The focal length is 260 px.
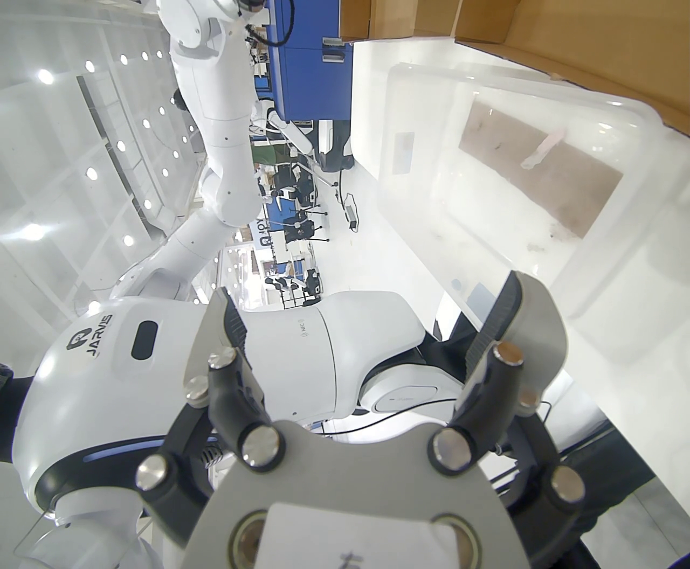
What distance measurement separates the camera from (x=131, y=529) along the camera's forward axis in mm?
261

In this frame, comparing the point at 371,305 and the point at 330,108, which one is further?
the point at 330,108

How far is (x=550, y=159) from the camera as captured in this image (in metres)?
0.25

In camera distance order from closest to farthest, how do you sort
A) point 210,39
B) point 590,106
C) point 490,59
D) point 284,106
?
point 590,106, point 490,59, point 210,39, point 284,106

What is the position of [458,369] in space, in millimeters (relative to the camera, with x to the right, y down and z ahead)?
(207, 197, 525)

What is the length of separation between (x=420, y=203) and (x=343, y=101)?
125.5cm

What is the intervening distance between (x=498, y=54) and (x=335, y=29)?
4.494 feet

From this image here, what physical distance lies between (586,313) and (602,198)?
0.11m

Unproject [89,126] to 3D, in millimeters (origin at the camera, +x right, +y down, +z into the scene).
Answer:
(-4155, -2251, 3517)

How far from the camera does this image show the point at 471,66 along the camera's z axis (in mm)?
313

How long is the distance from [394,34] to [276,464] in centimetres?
61.5

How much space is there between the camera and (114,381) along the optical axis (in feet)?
0.93

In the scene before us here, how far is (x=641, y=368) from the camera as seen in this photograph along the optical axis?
20.7cm

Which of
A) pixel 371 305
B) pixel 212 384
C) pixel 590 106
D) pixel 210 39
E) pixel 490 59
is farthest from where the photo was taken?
pixel 371 305

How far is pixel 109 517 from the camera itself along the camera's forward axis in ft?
0.81

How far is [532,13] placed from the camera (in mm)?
226

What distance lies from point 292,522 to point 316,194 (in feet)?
14.32

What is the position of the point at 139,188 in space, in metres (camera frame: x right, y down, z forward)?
(-4.176, -1.624, 4.642)

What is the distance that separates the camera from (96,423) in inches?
10.11

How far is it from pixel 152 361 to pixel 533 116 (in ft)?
1.76

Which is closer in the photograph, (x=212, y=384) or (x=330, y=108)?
(x=212, y=384)

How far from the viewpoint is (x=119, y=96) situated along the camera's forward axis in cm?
407.2

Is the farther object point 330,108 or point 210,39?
point 330,108
